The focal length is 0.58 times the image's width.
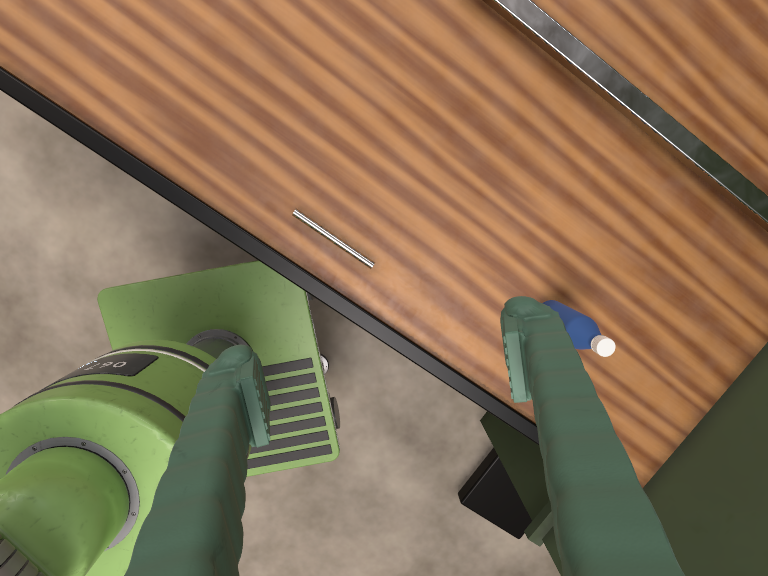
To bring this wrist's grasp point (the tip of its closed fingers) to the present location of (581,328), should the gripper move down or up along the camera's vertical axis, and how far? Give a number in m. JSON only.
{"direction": "down", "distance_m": 0.031}

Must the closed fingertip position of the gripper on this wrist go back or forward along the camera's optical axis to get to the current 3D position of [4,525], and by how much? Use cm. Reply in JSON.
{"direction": "forward", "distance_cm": 24.7}

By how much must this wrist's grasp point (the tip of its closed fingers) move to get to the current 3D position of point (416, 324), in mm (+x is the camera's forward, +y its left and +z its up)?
(678, -66, -37)

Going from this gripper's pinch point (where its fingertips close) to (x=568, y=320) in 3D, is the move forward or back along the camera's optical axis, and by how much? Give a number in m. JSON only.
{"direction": "forward", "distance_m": 0.551}

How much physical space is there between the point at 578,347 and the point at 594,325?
0.149 feet

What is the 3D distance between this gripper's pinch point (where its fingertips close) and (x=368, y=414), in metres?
1.61

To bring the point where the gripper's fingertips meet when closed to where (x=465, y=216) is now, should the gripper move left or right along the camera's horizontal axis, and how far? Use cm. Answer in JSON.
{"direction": "right", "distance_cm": 15.8}

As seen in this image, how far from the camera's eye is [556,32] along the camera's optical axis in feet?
2.60

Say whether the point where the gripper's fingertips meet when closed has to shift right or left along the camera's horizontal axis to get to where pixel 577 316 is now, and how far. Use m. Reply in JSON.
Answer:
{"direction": "right", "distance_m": 0.333}

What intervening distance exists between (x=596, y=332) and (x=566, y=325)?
0.06 meters

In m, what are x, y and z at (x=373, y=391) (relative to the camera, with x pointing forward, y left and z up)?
(1.760, 0.041, -0.403)

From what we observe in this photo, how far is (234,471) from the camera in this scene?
5.63 inches

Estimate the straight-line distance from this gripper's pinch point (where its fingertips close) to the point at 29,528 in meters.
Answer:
0.52

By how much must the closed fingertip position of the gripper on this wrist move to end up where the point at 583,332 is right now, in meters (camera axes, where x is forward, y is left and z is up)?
(0.513, -0.328, -0.037)

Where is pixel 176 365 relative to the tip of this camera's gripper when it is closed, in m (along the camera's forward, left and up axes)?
(0.512, 0.341, -0.091)

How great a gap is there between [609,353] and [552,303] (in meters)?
0.19

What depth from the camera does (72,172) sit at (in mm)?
1573

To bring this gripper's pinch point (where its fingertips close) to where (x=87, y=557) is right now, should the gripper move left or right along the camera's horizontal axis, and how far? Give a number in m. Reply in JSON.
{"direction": "left", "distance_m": 0.338}

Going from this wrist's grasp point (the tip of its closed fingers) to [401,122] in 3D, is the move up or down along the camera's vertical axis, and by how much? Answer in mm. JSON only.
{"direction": "up", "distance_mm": 343}

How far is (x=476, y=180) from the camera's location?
0.86m
